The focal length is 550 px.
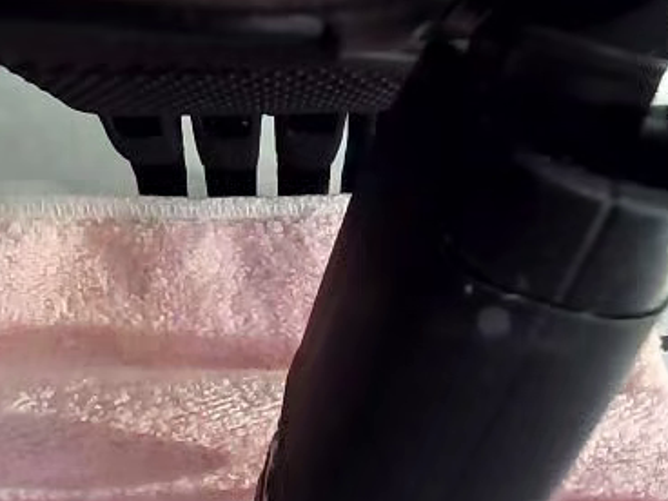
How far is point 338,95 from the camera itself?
2.88 inches

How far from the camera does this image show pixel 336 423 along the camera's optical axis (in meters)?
0.053

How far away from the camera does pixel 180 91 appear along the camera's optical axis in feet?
0.232

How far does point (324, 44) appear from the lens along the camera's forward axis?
0.182ft

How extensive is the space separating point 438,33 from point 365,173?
14 mm

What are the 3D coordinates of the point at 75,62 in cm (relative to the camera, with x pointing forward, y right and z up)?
(6.2, -2.9, 2.1)

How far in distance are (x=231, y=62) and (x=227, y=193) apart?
0.082 meters

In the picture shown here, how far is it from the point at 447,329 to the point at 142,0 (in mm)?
39

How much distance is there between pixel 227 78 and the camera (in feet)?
0.219

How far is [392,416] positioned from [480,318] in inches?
0.49

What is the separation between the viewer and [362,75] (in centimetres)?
6.4

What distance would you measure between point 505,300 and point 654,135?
0.018m

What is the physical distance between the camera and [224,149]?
0.115 m

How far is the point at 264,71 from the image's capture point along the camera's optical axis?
6.4 centimetres

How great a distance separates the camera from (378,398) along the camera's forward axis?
0.049 meters

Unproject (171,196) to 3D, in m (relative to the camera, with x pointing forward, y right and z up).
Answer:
(0.143, -0.042, 0.014)

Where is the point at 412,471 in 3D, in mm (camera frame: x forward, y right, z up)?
(51, 7, -21)
